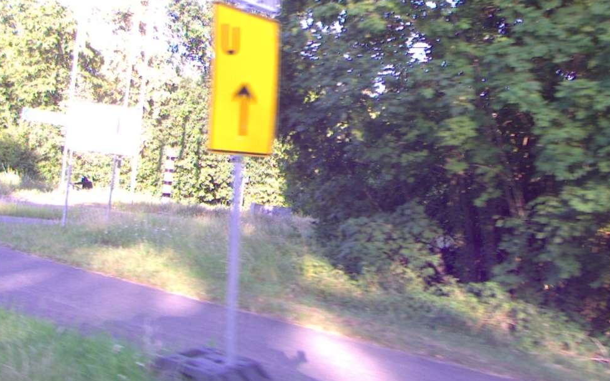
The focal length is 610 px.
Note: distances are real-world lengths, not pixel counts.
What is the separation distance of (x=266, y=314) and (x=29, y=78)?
57.3 m

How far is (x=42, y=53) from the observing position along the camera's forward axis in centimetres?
5660

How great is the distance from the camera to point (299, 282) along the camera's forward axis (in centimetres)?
925

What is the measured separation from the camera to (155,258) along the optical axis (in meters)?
11.1

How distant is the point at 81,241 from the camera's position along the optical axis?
12.3 metres

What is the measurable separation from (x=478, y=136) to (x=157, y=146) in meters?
45.4

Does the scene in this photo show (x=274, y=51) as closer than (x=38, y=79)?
Yes

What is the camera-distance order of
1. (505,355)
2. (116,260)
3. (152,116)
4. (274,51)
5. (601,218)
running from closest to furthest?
(274,51), (505,355), (601,218), (116,260), (152,116)

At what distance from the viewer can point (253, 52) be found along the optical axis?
161 inches

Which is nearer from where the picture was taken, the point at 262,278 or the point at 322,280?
the point at 322,280

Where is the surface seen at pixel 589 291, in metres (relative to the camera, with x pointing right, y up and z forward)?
(4.22, -1.44, 8.73)

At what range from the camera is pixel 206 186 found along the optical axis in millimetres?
52589

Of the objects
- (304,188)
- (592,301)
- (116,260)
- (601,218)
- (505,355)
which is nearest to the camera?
(505,355)

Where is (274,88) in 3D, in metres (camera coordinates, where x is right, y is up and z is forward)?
(-0.20, 0.66, 4.23)

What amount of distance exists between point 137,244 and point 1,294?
592 centimetres

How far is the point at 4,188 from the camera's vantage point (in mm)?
28629

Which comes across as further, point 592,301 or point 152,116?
point 152,116

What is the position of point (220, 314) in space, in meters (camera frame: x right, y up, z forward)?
(-1.01, -1.44, 7.41)

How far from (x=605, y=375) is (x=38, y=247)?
9.31m

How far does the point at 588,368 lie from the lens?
20.3 ft

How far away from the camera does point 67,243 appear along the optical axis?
39.9 feet

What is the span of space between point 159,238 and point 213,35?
32.8ft

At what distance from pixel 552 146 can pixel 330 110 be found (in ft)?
9.78
